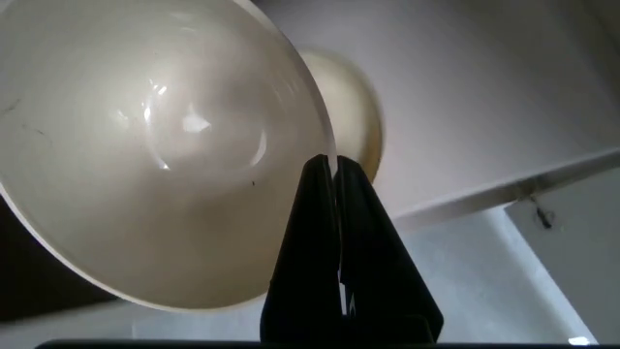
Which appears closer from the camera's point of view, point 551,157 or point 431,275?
point 551,157

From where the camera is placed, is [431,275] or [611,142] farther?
[431,275]

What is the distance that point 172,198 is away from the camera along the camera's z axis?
0.188m

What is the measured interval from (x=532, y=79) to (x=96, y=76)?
10.04 inches

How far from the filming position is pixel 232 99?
0.175 m

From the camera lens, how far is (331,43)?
10.19 inches

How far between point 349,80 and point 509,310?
1.599ft

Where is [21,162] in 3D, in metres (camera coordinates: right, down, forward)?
(-0.129, -0.005, 0.142)

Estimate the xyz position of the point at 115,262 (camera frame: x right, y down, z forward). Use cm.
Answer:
(-9.6, 4.4, 15.6)

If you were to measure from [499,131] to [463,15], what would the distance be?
0.305 ft

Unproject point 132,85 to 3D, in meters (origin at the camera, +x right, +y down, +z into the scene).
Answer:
(-0.095, -0.047, 0.169)

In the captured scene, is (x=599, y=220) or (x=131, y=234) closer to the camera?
(x=131, y=234)

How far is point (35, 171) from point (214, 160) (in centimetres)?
8.3

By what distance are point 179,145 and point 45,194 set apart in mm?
67

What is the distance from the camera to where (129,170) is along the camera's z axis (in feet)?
0.588

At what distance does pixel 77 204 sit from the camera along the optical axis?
0.524 ft

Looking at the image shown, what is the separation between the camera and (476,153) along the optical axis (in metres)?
0.204

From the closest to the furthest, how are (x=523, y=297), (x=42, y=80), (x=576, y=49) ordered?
(x=42, y=80)
(x=576, y=49)
(x=523, y=297)

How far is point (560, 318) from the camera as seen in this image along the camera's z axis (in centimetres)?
48.3

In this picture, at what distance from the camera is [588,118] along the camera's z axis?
0.612 feet

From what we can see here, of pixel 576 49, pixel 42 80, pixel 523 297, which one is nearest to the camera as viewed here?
pixel 42 80

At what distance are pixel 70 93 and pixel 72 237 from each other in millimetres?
70

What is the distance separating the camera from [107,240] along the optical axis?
0.528 feet
